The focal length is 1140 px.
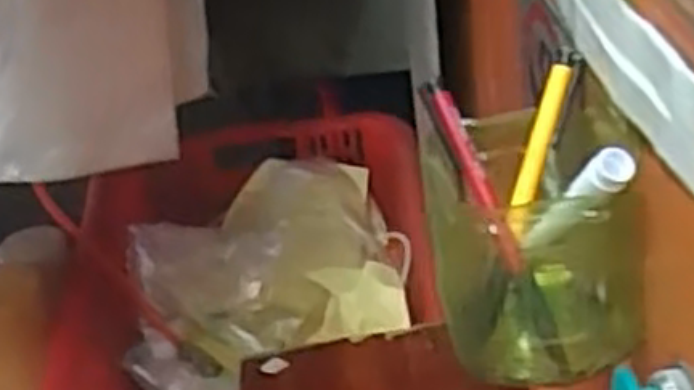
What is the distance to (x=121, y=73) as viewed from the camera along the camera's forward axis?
2.323 ft

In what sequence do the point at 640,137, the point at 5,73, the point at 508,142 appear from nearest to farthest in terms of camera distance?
1. the point at 640,137
2. the point at 508,142
3. the point at 5,73

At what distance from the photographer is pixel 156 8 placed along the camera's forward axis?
734mm

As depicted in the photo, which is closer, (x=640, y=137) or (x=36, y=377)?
(x=640, y=137)

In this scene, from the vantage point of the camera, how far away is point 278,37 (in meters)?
1.492

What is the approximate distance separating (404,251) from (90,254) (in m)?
0.308

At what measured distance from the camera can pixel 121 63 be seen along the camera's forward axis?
0.709 meters

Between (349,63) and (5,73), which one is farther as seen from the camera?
(349,63)

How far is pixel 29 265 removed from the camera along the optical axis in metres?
1.074

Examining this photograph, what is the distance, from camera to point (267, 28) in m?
1.485

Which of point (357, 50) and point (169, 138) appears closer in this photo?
point (169, 138)

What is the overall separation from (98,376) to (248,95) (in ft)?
2.117

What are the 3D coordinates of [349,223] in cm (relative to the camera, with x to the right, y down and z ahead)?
(0.2, 2.9, 117.0)

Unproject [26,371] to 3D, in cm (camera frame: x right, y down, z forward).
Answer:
(-28.0, 15.4, 100.6)

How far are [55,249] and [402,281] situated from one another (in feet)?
1.114

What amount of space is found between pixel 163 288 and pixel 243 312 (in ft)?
0.275

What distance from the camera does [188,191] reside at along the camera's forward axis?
4.300 ft

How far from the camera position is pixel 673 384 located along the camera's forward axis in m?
0.417

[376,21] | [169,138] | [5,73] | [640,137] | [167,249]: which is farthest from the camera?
[376,21]

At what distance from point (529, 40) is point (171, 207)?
2.506 feet

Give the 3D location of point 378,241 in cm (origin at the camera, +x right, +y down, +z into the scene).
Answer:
(3.2, 4.7, 116.7)

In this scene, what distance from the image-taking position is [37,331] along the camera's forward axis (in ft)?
3.310

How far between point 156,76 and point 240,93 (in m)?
0.847
